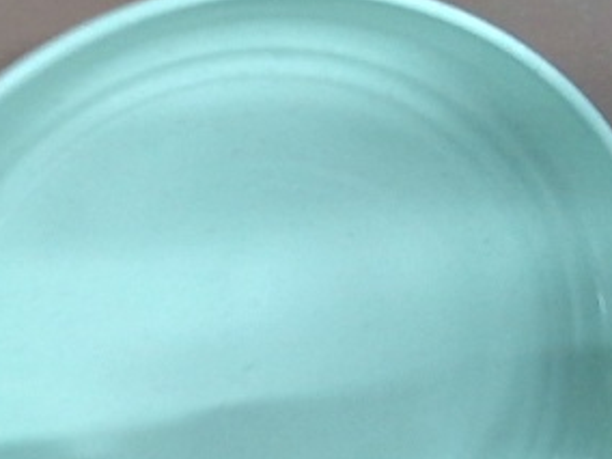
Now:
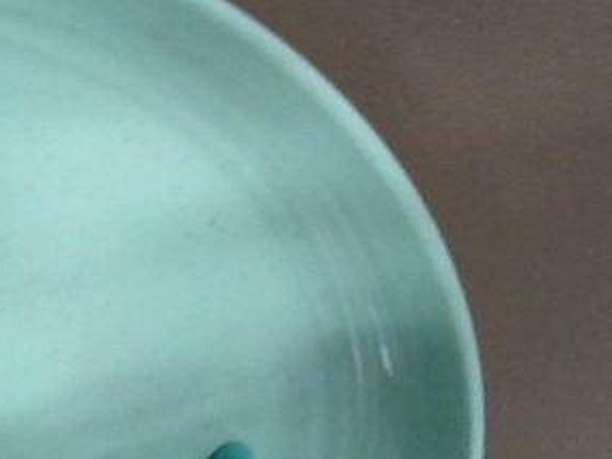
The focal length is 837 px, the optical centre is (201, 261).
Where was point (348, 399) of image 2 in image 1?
[565, 384]
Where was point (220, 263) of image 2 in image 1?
[492, 272]
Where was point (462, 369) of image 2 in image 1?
out of view
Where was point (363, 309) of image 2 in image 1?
[592, 313]
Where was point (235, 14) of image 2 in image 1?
[576, 93]
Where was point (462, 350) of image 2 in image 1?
out of view
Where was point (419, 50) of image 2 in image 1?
out of view
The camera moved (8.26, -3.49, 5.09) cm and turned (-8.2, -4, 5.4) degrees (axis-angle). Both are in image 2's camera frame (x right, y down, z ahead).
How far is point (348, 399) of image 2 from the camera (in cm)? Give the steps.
In image 1: (565, 384)
Lens distortion: small
Corrected for the turn = (565, 384) rotated by (8.2, 4, -5.4) degrees = (638, 227)
Shift in x = 638 - 348 = 290 px
Pixels from centre = 638 - 201 = 437 px
Depth = (focal length × move right - pixels from centre × move ahead) / shift = (837 × 8.26 - 437 × 5.09) / 290 = (6913.62 - 2224.33) / 290 = 4689.29 / 290 = 16.2 cm
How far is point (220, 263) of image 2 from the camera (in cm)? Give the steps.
In image 1: (492, 272)
Lens distortion: small
Corrected for the turn = (492, 272) rotated by (8.2, 4, -5.4) degrees = (557, 119)
Shift in x = 557 - 220 = 337 px
Pixels from centre = 557 - 201 = 356 px
Depth = (focal length × move right - pixels from centre × move ahead) / shift = (837 × 8.26 - 356 × 5.09) / 337 = (6913.62 - 1812.04) / 337 = 5101.58 / 337 = 15.1 cm
